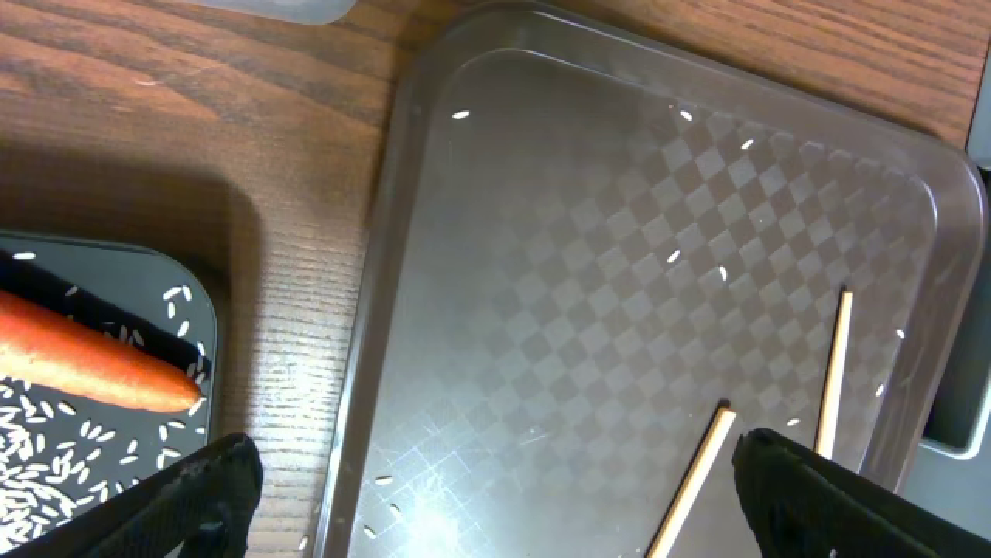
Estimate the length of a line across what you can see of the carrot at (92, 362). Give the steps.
Real size ≈ 2.1 cm
Edge pixels: (79, 395), (103, 336)
Size in the image = √((103 − 79)² + (395 − 336)²) = 64 px
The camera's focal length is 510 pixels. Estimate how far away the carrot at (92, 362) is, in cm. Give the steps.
Depth = focal length × real size / size in the image = 510 × 2.1 / 64 = 16.7 cm
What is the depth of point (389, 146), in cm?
19.5
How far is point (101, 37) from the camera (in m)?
0.172
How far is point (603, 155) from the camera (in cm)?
21.6
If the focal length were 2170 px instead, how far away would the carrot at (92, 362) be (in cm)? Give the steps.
Depth = focal length × real size / size in the image = 2170 × 2.1 / 64 = 71.2 cm
